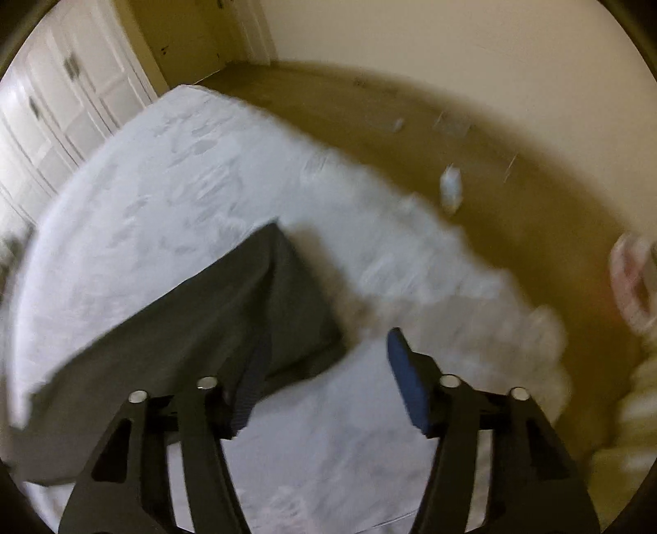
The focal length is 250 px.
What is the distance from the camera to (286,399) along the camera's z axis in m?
0.148

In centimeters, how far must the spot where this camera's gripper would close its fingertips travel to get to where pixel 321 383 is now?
4.4

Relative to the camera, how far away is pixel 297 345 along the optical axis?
0.157 meters

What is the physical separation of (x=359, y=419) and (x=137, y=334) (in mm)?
216

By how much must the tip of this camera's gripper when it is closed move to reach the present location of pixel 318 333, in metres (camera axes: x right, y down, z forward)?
(-0.007, 0.007, 0.030)

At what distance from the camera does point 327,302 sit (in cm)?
17.2

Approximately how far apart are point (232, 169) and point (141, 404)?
0.298m

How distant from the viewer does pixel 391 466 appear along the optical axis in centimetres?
11.4

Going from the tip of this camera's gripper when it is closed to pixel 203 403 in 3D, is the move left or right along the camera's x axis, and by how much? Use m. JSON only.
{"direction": "left", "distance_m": 0.040}

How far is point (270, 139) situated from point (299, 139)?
0.153 feet

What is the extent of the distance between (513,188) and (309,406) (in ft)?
3.163

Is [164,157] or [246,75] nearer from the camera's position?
[164,157]

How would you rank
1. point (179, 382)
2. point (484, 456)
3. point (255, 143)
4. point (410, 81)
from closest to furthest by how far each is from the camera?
point (484, 456), point (179, 382), point (255, 143), point (410, 81)

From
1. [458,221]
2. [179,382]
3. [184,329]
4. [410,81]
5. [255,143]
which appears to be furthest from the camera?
[410,81]

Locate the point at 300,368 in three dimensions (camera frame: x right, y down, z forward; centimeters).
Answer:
(-1.8, 6.6, 15.4)

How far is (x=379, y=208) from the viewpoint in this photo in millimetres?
215

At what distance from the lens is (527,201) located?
0.670 m

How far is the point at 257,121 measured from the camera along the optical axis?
35.8cm

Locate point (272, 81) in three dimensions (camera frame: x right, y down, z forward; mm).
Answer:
(-517, -1694, 1816)

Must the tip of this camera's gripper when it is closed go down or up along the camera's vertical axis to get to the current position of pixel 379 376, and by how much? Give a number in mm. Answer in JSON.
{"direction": "down", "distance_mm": 32}

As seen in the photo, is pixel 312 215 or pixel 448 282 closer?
pixel 448 282

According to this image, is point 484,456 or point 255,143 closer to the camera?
point 484,456

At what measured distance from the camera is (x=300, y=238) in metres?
0.211

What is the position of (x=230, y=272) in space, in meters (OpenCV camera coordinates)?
(-0.081, 0.005, 0.199)

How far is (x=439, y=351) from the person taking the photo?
0.146 meters

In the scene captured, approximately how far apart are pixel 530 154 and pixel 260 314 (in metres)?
1.252

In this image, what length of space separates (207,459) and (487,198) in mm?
922
